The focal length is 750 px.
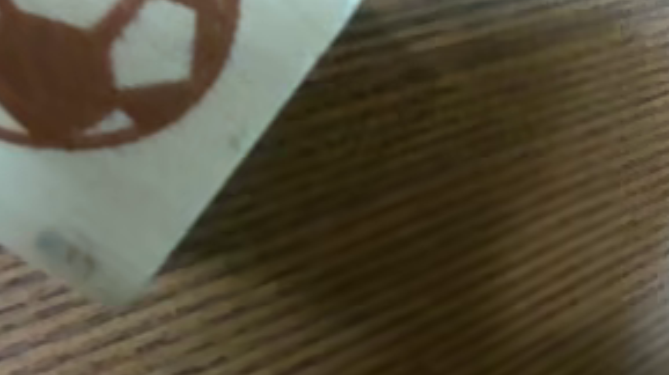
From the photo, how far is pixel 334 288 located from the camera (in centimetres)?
8.8

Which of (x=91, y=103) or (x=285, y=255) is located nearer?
(x=91, y=103)

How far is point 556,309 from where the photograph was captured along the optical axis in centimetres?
10.2

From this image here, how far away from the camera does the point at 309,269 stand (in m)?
0.087

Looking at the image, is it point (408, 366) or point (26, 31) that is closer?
point (26, 31)

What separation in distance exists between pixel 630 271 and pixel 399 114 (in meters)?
0.045

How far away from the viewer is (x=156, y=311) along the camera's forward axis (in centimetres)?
8.0

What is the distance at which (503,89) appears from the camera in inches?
3.86

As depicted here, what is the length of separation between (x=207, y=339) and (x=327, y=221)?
0.061 feet

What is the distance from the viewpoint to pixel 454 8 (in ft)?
0.311

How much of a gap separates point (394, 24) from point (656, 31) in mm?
45

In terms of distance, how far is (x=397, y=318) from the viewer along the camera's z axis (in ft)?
0.300

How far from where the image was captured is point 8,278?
75 millimetres

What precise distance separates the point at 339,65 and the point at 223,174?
0.040 meters

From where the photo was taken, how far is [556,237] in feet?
0.333

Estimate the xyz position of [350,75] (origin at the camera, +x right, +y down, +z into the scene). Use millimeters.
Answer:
(2, -13, 89)

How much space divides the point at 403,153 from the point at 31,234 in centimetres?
5.2

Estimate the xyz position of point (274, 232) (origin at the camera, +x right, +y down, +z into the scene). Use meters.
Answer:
(-0.006, 0.005, 0.085)

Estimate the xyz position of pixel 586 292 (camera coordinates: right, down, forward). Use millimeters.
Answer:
(36, 15, 104)
